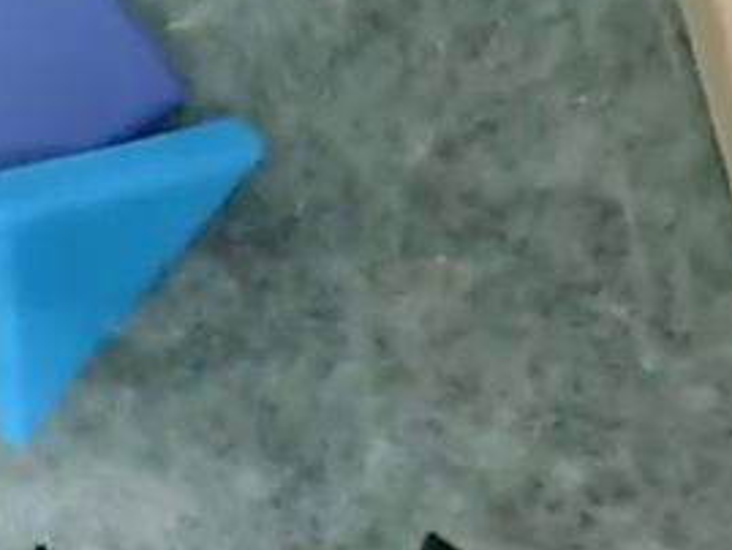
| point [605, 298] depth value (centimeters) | 16 |
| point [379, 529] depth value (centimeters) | 16 |
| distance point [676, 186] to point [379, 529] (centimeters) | 6 |
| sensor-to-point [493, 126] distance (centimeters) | 16 |
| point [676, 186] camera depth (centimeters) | 16 |
